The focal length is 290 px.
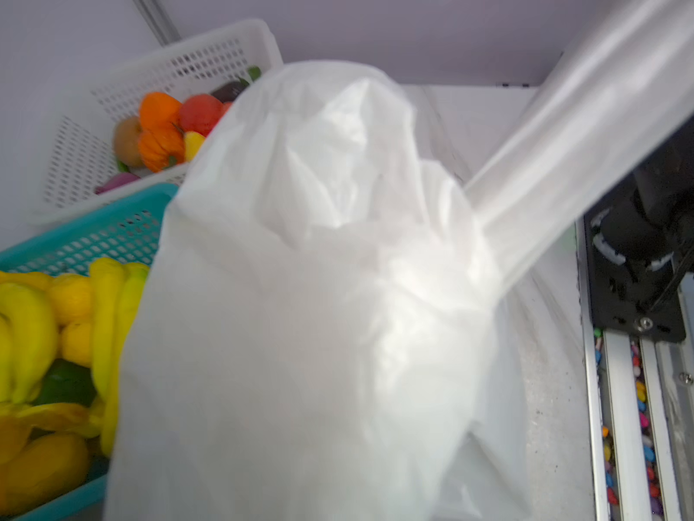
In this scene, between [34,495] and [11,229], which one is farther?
[11,229]

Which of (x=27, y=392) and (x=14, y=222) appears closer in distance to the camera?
(x=27, y=392)

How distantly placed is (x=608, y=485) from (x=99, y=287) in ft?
1.636

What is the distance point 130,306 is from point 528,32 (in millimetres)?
630

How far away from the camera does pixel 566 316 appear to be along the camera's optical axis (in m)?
0.313

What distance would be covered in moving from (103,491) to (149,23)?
714mm

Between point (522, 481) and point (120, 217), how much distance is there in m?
0.469

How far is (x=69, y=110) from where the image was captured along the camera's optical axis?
1.434 ft

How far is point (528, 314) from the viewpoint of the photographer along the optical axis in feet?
1.042

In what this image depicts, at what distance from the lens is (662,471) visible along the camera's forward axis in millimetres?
256

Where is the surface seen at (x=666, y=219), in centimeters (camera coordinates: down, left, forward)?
(-3.0, -25.5, 24.1)

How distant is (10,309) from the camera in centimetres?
25.6

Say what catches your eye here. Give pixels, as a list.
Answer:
- plastic bag (312, 294)

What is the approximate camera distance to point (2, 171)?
0.392 meters

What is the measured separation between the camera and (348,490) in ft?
0.204

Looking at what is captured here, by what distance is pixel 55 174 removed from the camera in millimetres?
385

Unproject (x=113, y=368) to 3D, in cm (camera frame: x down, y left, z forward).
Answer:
(8.7, 20.0, 24.5)
